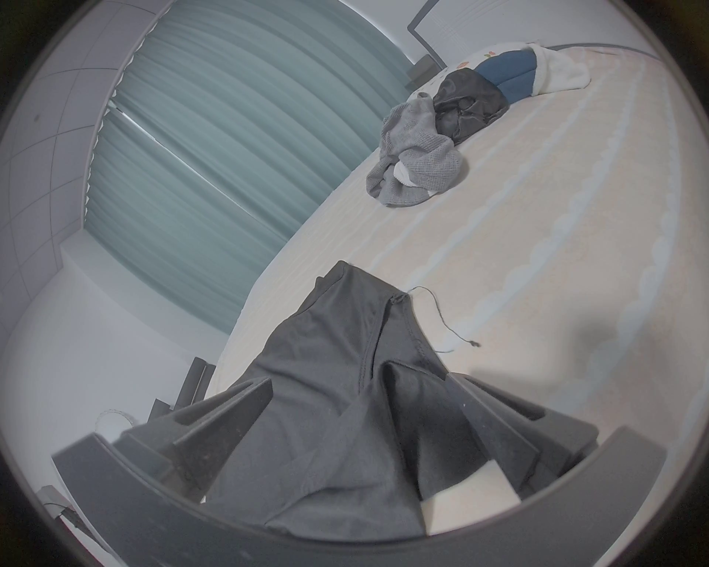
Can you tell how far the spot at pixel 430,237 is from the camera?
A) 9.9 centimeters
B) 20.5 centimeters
B
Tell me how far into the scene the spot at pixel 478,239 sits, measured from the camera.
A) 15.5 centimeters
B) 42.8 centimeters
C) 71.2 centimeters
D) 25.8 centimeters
A
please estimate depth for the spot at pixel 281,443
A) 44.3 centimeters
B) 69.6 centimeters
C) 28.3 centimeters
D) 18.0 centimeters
D
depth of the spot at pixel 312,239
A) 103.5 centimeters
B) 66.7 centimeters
B
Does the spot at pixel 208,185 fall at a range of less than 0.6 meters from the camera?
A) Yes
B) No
B
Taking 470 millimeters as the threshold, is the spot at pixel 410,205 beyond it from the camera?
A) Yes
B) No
B
